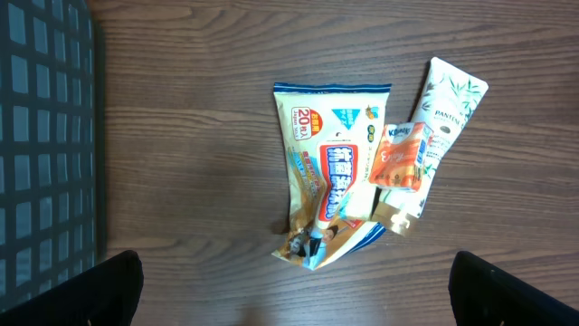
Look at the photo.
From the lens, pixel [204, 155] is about 0.361 m away.
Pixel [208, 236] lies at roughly 0.366 m from the camera.
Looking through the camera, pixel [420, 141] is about 0.322 m away.
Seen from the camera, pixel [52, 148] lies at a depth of 0.252 m.
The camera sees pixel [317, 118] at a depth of 0.327 m.
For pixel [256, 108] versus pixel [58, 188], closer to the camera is pixel [58, 188].
